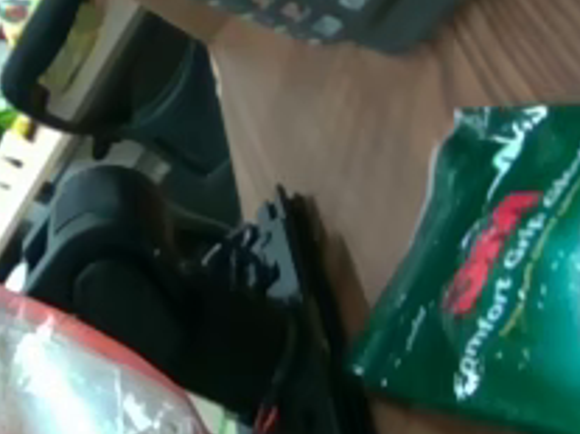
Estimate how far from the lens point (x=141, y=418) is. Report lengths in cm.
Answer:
Somewhere near 8.3 centimetres.
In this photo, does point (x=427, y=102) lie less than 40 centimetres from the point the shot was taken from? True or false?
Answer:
False
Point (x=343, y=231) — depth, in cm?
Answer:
About 53.7 centimetres from the camera.
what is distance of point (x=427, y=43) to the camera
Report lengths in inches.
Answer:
About 21.6 inches from the camera.
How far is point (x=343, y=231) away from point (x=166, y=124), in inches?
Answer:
Roughly 56.4 inches.
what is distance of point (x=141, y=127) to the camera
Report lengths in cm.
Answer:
Depth: 195.0 centimetres.
